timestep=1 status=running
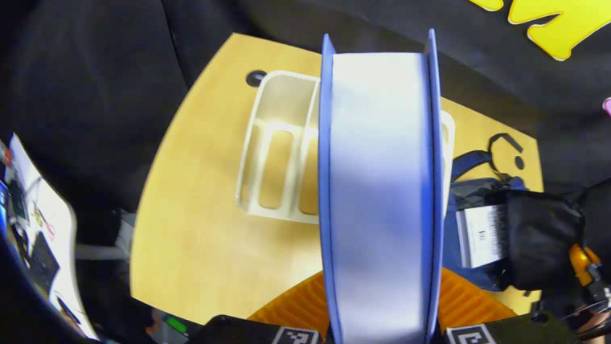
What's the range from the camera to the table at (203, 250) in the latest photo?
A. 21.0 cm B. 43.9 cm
B.
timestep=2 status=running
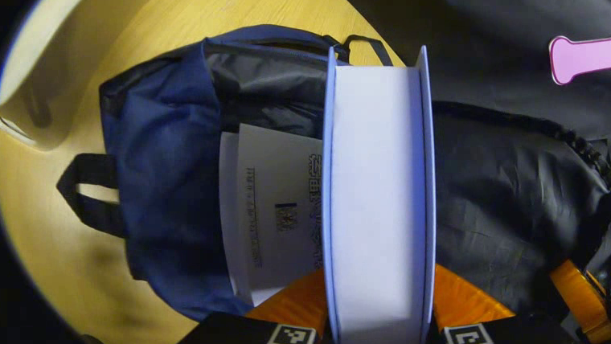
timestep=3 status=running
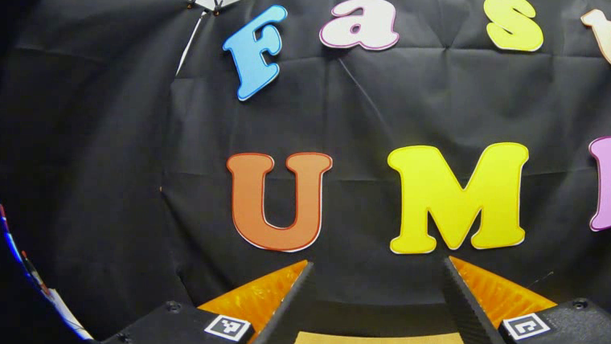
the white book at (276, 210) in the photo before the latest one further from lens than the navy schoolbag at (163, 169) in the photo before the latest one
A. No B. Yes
B.
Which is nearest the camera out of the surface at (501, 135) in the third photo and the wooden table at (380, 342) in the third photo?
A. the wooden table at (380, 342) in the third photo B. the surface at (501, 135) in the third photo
B.
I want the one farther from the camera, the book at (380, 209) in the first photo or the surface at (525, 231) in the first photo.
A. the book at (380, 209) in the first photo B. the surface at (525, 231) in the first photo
B.
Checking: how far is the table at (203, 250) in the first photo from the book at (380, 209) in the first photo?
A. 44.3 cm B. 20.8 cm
A.
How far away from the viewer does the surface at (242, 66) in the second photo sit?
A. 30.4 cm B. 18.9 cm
B.
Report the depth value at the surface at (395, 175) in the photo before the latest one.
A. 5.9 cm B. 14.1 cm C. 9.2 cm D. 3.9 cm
C.
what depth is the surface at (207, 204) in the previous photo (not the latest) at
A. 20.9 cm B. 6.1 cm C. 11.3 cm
A.
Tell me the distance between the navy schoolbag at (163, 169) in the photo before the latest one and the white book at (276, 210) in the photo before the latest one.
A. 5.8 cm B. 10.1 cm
B.
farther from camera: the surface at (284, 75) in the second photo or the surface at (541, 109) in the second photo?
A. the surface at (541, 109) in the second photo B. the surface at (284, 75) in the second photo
A.
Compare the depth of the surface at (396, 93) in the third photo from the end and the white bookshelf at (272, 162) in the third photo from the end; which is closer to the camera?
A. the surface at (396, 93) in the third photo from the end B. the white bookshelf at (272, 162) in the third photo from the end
A.
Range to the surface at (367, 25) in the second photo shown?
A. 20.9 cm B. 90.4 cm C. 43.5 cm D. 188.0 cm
C.
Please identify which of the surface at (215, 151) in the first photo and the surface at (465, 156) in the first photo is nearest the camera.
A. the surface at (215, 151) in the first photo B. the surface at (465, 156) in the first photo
A.
